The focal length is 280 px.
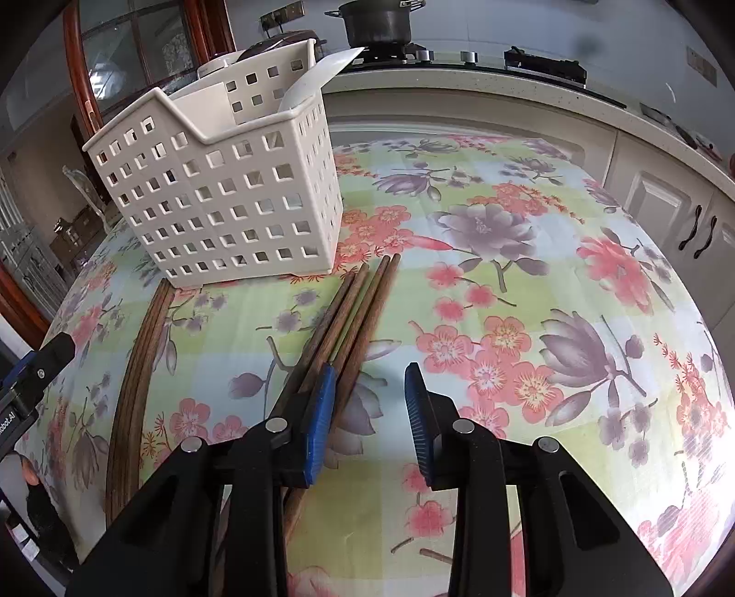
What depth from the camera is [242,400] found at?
5.36 inches

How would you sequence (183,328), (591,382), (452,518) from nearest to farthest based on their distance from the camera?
(452,518), (591,382), (183,328)

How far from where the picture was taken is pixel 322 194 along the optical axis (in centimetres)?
15.8

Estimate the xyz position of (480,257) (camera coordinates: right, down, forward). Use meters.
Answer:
(0.075, -0.031, 0.181)

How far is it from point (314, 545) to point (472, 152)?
39.4cm

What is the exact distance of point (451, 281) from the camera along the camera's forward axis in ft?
0.56

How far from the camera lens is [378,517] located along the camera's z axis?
0.308 ft

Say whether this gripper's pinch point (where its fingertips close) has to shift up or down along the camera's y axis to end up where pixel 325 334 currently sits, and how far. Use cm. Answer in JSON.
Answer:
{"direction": "up", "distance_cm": 2.0}

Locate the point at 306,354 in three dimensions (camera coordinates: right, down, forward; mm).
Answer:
(-33, 26, 145)

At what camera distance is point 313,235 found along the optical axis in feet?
0.52

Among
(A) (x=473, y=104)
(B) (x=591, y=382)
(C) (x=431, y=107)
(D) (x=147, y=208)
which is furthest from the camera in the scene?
(C) (x=431, y=107)

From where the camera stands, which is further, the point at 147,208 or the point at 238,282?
the point at 238,282

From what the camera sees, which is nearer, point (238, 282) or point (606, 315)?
point (606, 315)

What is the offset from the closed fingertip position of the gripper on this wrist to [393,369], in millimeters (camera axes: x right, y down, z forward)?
(11, -4, 9)

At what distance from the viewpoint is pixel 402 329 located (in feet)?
0.50

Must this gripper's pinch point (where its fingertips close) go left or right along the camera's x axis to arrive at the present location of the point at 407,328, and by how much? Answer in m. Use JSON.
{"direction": "right", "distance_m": 0.020}

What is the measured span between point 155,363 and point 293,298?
0.12 m

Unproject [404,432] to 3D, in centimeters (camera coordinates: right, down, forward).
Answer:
(1.6, 5.8, 11.8)

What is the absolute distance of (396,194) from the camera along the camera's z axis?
0.809 feet

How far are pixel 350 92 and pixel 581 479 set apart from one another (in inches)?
26.74

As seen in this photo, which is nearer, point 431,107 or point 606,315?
point 606,315

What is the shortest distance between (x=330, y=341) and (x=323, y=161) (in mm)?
115

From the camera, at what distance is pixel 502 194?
0.23 metres

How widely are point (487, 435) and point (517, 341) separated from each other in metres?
0.08

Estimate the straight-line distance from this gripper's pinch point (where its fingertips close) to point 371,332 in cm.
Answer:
3.1

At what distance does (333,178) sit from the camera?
0.19 m

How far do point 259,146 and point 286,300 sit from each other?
3.83 inches
